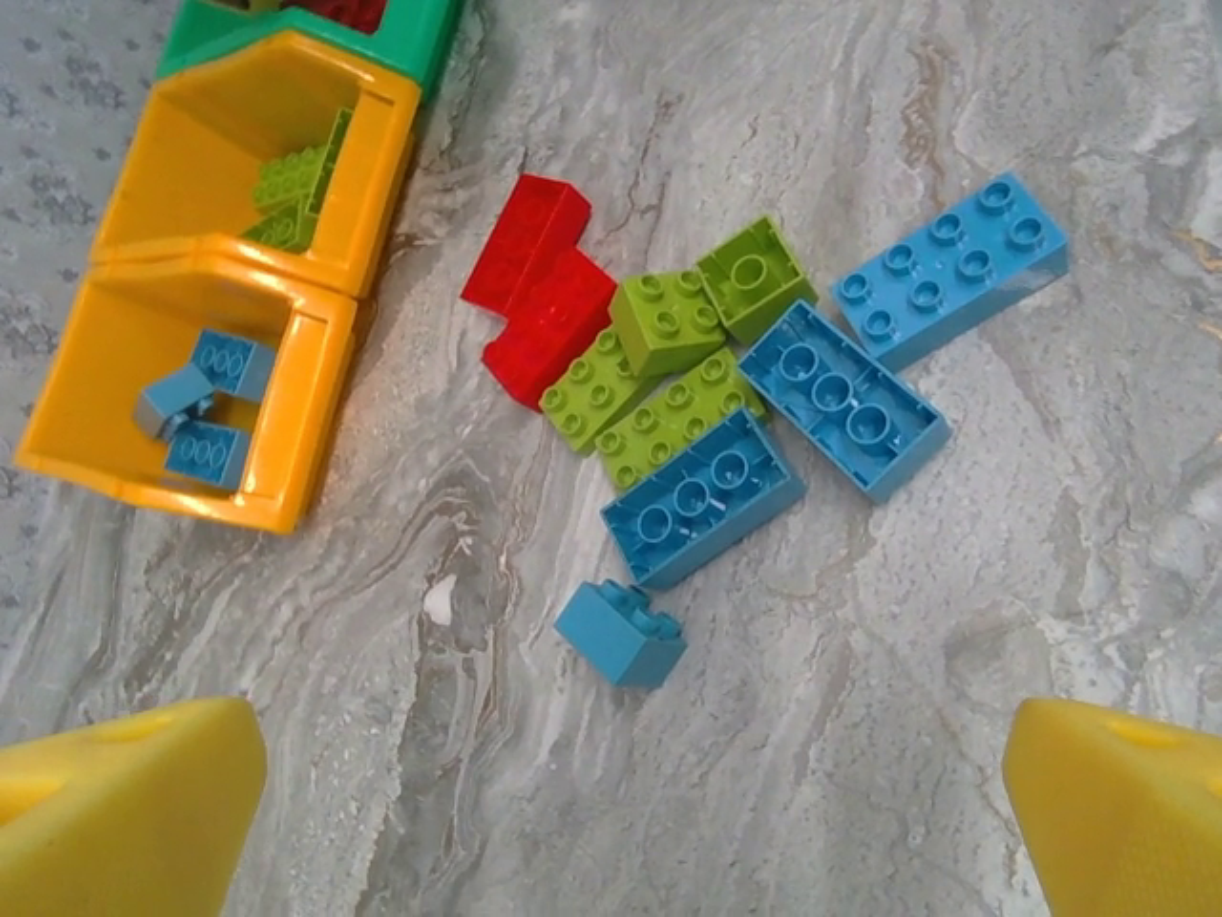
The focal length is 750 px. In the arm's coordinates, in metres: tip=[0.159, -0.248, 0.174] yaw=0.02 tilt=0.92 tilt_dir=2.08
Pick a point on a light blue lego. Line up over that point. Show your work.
Light blue lego: at (995, 249)
Going straight down, the gripper lands at: (916, 725)
Gap right in the picture ≈ 0.044 m
Gap up in the picture ≈ 0.137 m
Picture right, in the arm's axes = (cos(yaw), sin(yaw)) = (cos(0.02), sin(0.02)) = (1.000, 0.020)
Picture up, in the arm's axes = (-sin(yaw), cos(yaw)) = (-0.020, 1.000)
Move = gap right * picture right + gap up * picture up = 0.044 * (1.000, 0.020) + 0.137 * (-0.020, 1.000) = (0.041, 0.138) m
Target = tip + move = (0.159, -0.248) + (0.041, 0.138) = (0.200, -0.110) m
Length of the move = sqrt(0.041^2 + 0.138^2) = 0.144 m
Lined up already (within 0.02 m)? 0.144 >= 0.02, so no
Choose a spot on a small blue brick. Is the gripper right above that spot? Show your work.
Small blue brick: at (634, 644)
Going straight down, the gripper lands at: (916, 725)
Gap right in the picture ≈ -0.077 m
Gap up in the picture ≈ 0.025 m
Picture right, in the arm's axes = (cos(yaw), sin(yaw)) = (cos(0.02), sin(0.02)) = (1.000, 0.020)
Picture up, in the arm's axes = (-sin(yaw), cos(yaw)) = (-0.020, 1.000)
Move = gap right * picture right + gap up * picture up = -0.077 * (1.000, 0.020) + 0.025 * (-0.020, 1.000) = (-0.077, 0.023) m
Target = tip + move = (0.159, -0.248) + (-0.077, 0.023) = (0.082, -0.225) m
Length of the move = sqrt((-0.077)^2 + 0.023^2) = 0.080 m
Lined up (within 0.02 m)? 0.080 >= 0.02, so no
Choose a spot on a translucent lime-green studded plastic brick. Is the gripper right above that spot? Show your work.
Translucent lime-green studded plastic brick: at (753, 276)
Going straight down, the gripper lands at: (916, 725)
Gap right in the picture ≈ -0.034 m
Gap up in the picture ≈ 0.154 m
Picture right, in the arm's axes = (cos(yaw), sin(yaw)) = (cos(0.02), sin(0.02)) = (1.000, 0.020)
Picture up, in the arm's axes = (-sin(yaw), cos(yaw)) = (-0.020, 1.000)
Move = gap right * picture right + gap up * picture up = -0.034 * (1.000, 0.020) + 0.154 * (-0.020, 1.000) = (-0.037, 0.153) m
Target = tip + move = (0.159, -0.248) + (-0.037, 0.153) = (0.122, -0.095) m
Length of the move = sqrt((-0.037)^2 + 0.153^2) = 0.157 m
Lined up (within 0.02 m)? 0.157 >= 0.02, so no
